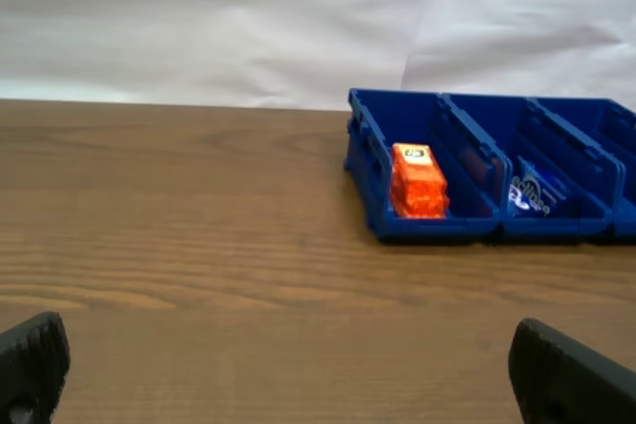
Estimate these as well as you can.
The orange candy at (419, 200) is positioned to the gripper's right.
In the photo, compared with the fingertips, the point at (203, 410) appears lower.
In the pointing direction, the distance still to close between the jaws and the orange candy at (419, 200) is 29.0 centimetres.
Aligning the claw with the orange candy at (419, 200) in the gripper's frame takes 10.6 centimetres right and 12.7 centimetres down.
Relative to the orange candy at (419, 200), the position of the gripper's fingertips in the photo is lower.
